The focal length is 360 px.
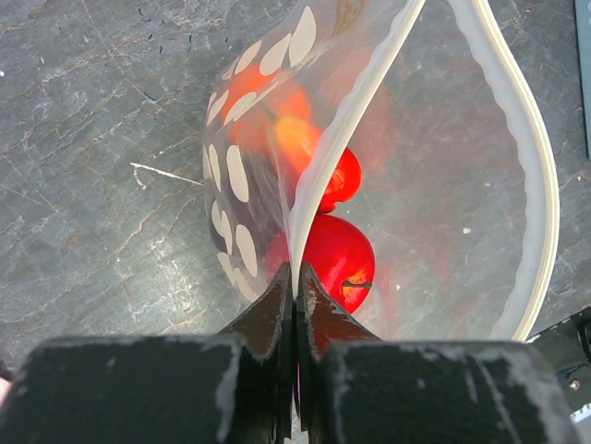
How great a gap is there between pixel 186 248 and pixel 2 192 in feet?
0.51

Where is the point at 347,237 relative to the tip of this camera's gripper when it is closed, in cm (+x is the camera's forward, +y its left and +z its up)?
(9.9, -3.4, 0.8)

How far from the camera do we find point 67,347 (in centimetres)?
3.3

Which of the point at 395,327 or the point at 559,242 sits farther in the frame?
the point at 559,242

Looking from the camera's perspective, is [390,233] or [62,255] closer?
[62,255]

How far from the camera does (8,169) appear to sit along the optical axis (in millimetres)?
299

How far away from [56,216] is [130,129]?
0.10 meters

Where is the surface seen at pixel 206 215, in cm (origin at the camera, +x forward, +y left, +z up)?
(33.3, 8.8, 0.5)

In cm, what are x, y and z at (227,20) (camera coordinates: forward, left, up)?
(32.6, 6.7, 18.2)

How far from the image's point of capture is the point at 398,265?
0.38 m

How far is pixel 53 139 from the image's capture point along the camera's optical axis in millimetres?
304

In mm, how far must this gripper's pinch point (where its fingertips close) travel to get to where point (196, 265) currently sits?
210

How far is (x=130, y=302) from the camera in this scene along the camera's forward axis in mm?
325

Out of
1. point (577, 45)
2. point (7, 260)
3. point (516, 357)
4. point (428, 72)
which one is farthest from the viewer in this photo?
point (577, 45)

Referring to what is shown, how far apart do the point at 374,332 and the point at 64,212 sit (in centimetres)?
31.5

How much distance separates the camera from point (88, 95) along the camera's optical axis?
30.7 cm

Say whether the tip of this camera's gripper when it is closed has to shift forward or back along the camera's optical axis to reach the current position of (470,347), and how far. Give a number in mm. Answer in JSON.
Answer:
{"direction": "back", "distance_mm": 116}

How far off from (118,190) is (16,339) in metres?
0.15

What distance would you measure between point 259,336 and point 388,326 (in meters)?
0.33

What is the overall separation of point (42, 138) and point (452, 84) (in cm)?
39.1

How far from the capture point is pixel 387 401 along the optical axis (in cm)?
3.0

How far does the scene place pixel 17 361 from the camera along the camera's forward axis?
0.31 meters

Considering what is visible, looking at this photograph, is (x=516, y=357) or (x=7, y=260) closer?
(x=516, y=357)

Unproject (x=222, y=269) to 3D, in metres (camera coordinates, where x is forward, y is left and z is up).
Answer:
(0.339, 0.074, -0.045)

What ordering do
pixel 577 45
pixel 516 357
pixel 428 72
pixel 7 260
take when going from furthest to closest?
pixel 577 45 > pixel 428 72 > pixel 7 260 > pixel 516 357

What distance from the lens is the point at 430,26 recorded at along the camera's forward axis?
0.36 metres

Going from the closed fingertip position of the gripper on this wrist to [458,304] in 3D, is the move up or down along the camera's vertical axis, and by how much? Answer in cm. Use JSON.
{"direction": "down", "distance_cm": 7.2}
